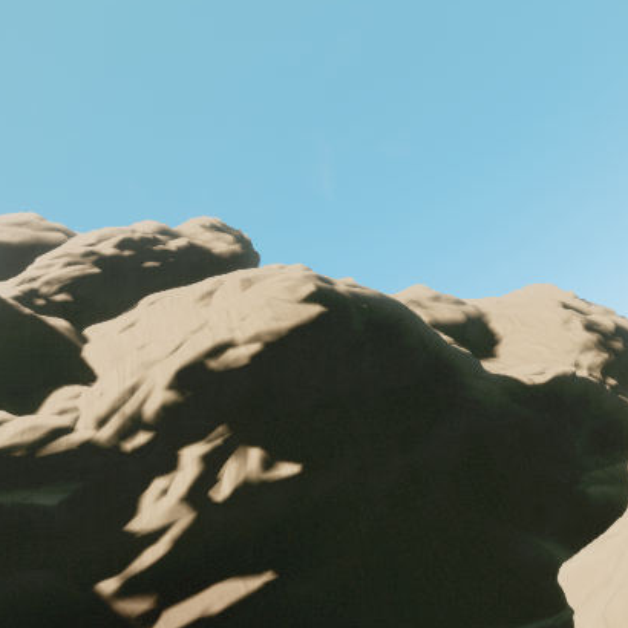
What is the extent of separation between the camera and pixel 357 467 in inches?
1465

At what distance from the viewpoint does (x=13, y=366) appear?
44.3 m

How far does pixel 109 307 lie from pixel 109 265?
488 centimetres

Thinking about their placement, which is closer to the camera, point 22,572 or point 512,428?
point 22,572

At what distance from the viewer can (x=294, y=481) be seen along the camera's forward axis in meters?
33.8

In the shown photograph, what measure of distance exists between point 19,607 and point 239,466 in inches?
505

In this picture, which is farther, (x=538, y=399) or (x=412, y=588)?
(x=538, y=399)

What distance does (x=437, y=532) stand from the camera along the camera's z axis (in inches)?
1455

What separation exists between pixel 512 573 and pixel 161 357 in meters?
29.3

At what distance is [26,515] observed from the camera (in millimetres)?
34066

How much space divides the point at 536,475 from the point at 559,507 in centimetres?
305

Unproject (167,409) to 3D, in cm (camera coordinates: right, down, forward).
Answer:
(-1023, 652, 3607)

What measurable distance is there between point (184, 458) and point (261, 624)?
1067 cm

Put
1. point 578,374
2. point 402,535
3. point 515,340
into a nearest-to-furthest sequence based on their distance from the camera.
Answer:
1. point 402,535
2. point 578,374
3. point 515,340

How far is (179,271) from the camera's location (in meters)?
62.3

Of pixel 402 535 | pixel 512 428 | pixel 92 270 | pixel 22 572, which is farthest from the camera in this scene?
pixel 92 270

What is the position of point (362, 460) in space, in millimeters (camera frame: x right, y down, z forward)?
(3688, 10663, 37771)

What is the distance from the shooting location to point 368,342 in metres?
45.5

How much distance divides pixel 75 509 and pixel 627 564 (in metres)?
31.9

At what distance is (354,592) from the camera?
32.6 metres

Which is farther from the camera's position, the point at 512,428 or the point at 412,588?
the point at 512,428

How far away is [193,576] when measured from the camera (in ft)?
100

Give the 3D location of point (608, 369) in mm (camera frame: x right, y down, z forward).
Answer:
(41161, 7523, 67576)
